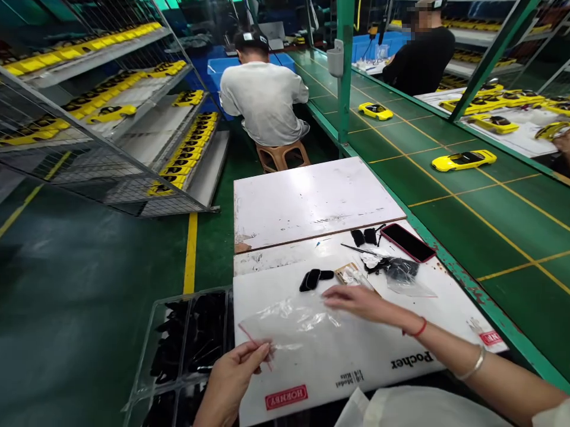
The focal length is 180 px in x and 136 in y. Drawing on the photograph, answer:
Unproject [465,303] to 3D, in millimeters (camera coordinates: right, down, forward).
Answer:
(472, 318, 405)

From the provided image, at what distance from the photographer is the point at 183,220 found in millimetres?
1850

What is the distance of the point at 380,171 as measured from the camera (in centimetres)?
76.8

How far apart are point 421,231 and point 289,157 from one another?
160.9cm

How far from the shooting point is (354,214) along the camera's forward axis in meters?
0.631

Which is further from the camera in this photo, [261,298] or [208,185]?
[208,185]

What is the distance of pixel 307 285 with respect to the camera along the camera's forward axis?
0.513 m

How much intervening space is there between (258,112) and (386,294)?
4.622 feet

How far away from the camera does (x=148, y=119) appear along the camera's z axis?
5.734 ft

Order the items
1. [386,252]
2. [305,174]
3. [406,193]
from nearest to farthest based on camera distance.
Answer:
1. [386,252]
2. [406,193]
3. [305,174]

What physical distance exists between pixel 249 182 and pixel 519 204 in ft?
3.546

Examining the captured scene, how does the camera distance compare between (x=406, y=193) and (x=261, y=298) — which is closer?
(x=261, y=298)

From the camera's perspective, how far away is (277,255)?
60.8cm

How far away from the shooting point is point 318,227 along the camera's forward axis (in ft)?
2.100

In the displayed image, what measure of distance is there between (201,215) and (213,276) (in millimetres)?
769

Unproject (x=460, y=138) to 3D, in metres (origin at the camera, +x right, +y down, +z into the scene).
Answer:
(0.896, -0.516, 0.795)

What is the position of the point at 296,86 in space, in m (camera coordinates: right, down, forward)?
(0.076, -1.066, 1.168)

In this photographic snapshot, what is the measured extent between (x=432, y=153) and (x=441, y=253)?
0.654 m

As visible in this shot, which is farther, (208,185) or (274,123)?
(208,185)

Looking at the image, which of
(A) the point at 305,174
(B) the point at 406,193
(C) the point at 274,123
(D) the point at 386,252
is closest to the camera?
(D) the point at 386,252

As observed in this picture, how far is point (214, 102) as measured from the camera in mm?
2088

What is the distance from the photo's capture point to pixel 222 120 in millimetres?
2377

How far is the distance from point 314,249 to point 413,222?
0.371 metres
